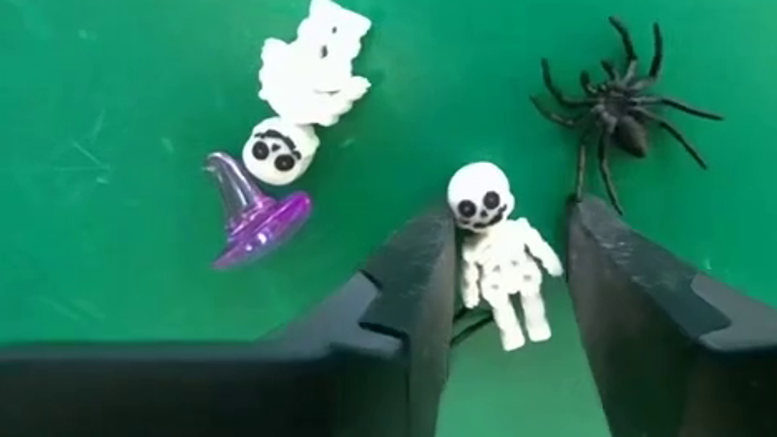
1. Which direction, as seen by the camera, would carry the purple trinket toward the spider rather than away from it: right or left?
Right
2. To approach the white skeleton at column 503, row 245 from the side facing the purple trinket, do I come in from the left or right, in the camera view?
Left
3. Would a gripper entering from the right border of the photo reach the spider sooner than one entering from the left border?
Yes
